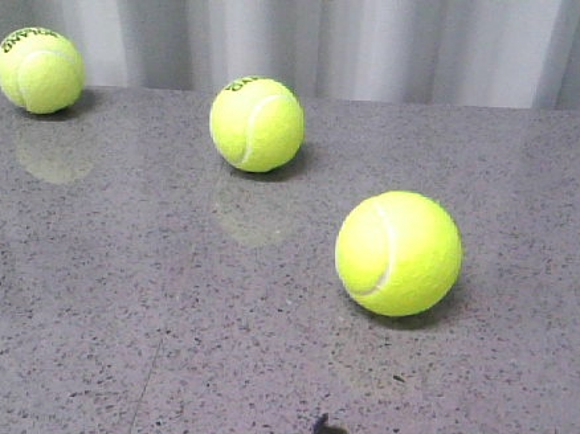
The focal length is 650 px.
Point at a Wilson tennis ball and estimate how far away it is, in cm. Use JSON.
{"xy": [37, 66], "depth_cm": 51.0}
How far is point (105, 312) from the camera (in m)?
0.355
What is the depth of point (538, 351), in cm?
34.5
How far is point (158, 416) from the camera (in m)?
0.299
